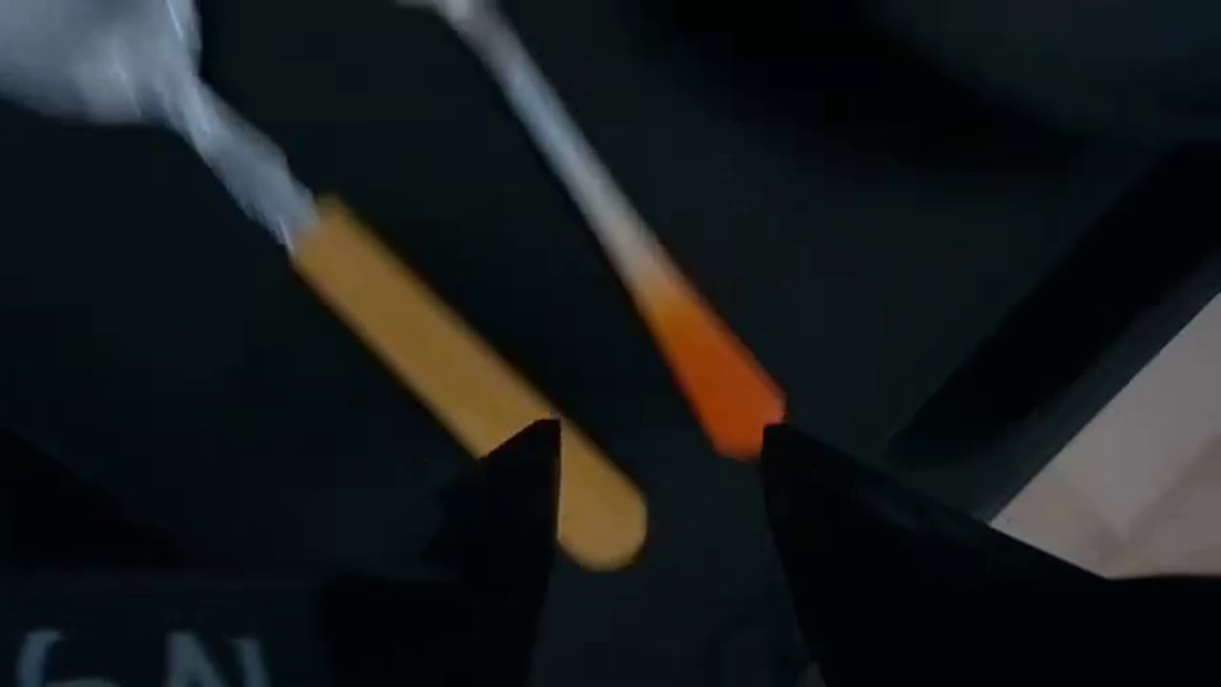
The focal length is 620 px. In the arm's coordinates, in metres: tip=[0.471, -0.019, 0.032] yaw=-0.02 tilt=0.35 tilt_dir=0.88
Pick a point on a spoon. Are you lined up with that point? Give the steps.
Spoon: at (735, 397)
Spot straight below the gripper: (634, 426)
Offset right in the picture ≈ 0.021 m
Offset up in the picture ≈ 0.006 m
Picture right, in the arm's axes = (cos(yaw), sin(yaw)) = (cos(-0.02), sin(-0.02)) = (1.000, -0.020)
Picture up, in the arm's axes = (-sin(yaw), cos(yaw)) = (0.020, 1.000)
Move = offset right × picture right + offset up × picture up = 0.021 × (1.000, -0.020) + 0.006 × (0.020, 1.000) = (0.021, 0.006) m
New position = tip + move = (0.471, -0.019) + (0.021, 0.006) = (0.492, -0.013) m
Distance to move = √(0.021² + 0.006²) = 0.022 m
Lined up (within 0.02 m)? 0.022 ≥ 0.02, so no
